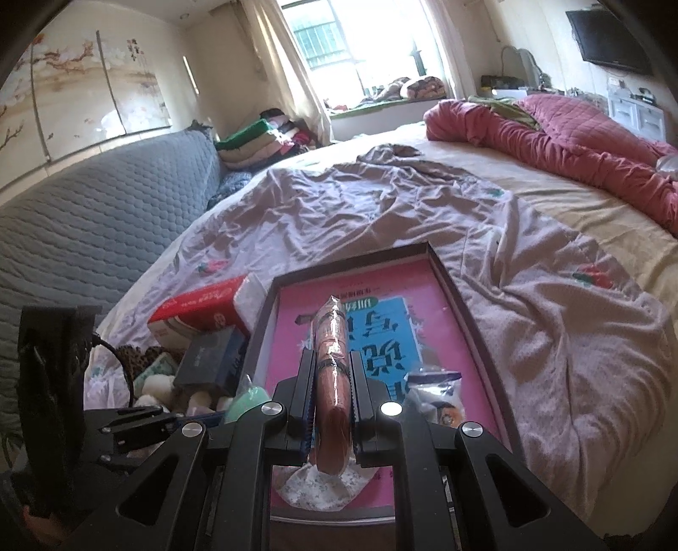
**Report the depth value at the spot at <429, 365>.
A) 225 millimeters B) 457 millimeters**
A

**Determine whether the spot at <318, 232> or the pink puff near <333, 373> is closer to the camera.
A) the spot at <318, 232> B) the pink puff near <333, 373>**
B

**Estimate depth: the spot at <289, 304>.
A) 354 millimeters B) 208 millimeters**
A

